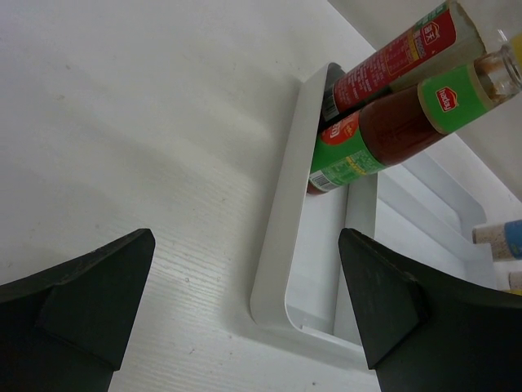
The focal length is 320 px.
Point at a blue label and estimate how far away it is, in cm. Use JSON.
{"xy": [514, 228], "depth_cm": 47.3}
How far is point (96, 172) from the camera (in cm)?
20.3
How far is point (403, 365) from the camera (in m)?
0.086
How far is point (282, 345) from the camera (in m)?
0.246
